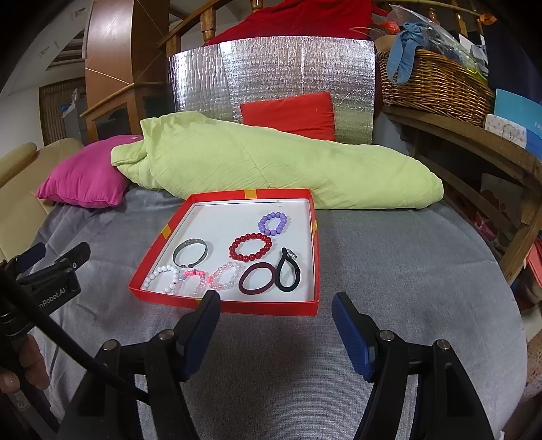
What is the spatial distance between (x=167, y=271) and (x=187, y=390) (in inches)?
7.57

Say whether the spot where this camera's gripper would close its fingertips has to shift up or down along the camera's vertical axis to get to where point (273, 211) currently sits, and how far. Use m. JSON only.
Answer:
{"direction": "up", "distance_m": 0.090}

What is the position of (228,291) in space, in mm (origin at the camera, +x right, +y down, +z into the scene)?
(-60, 70, 262)

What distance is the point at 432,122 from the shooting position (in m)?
0.424

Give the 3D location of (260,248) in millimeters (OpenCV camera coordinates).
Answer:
(-22, 16, 319)

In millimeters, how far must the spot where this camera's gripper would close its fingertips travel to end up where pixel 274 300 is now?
125

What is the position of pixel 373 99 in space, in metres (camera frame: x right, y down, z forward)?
(0.448, -0.633, 0.709)

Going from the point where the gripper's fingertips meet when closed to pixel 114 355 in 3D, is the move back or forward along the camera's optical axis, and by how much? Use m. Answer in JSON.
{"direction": "back", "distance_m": 0.077}

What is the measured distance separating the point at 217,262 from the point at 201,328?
8.90 inches

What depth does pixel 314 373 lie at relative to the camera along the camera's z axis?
174 millimetres

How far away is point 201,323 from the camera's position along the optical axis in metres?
0.085

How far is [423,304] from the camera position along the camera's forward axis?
0.726ft

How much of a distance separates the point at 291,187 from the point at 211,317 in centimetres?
35.5

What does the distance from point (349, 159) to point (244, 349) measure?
39.6cm

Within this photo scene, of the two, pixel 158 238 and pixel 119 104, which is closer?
pixel 158 238

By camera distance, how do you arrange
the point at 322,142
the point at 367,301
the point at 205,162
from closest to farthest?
the point at 367,301 < the point at 205,162 < the point at 322,142

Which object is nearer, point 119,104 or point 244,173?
point 244,173

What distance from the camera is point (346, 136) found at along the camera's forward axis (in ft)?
2.803

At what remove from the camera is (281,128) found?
2.642ft

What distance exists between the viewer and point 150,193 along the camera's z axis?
50.3cm

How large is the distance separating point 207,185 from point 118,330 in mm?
337

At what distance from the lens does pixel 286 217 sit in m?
0.372

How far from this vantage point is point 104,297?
0.829 ft

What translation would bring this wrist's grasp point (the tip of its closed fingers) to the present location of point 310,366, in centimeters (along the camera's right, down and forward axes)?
(3.5, 9.4, 5.2)

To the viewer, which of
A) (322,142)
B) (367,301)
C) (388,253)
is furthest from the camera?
(322,142)

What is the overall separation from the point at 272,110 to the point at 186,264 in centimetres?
78.9
